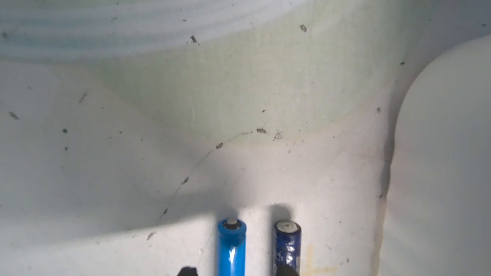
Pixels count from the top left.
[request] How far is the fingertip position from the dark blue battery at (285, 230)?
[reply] 1.2 in
